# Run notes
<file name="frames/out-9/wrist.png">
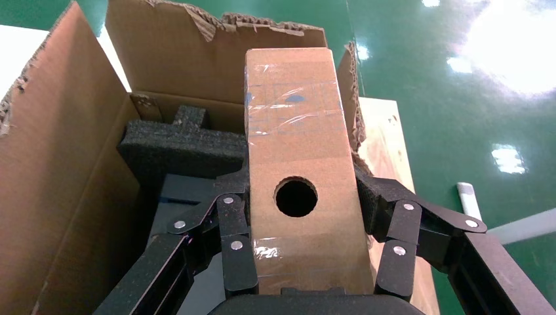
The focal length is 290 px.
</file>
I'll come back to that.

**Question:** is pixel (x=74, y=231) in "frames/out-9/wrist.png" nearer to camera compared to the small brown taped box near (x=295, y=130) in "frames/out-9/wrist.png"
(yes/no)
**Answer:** no

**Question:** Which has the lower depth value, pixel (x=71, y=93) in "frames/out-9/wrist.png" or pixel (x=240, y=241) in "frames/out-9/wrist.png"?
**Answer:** pixel (x=240, y=241) in "frames/out-9/wrist.png"

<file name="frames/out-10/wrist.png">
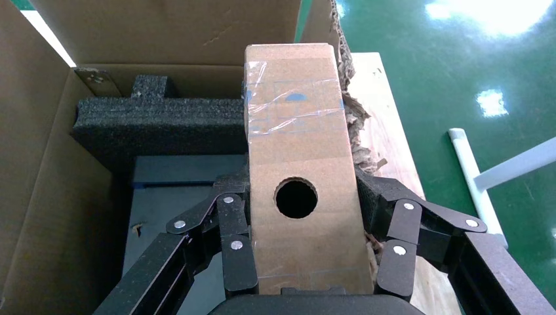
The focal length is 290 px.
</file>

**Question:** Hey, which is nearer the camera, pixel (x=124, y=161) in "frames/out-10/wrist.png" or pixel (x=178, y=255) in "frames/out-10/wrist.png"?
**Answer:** pixel (x=178, y=255) in "frames/out-10/wrist.png"

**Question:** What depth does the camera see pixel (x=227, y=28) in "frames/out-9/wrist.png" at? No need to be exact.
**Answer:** about 0.32 meters

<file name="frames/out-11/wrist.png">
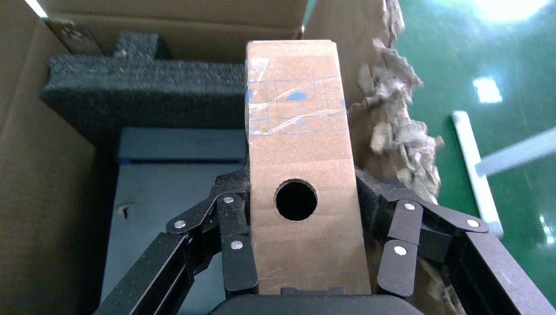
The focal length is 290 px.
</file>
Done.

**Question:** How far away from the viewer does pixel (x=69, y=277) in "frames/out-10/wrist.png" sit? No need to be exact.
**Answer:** about 0.33 meters

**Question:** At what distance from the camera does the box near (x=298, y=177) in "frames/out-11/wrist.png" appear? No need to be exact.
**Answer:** about 0.13 meters

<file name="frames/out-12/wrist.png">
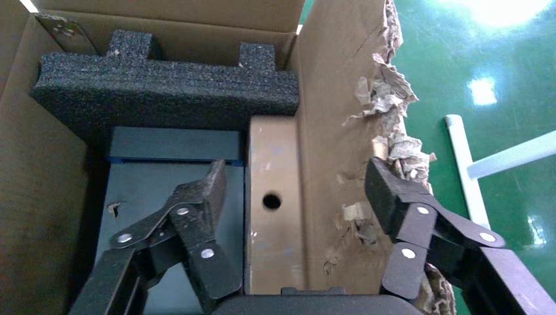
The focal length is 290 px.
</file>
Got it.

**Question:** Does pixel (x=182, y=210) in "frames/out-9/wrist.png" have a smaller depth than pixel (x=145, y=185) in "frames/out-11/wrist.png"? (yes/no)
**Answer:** no

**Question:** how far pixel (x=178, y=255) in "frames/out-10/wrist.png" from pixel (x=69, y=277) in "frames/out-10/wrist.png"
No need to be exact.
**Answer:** about 0.33 meters

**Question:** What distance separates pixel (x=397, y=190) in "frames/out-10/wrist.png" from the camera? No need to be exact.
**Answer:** about 0.12 meters

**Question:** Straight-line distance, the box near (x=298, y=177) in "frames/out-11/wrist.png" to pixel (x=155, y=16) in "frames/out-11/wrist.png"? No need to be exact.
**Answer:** about 0.28 meters

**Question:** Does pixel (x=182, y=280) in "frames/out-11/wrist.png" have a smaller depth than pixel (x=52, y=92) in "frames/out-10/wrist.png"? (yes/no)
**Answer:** yes

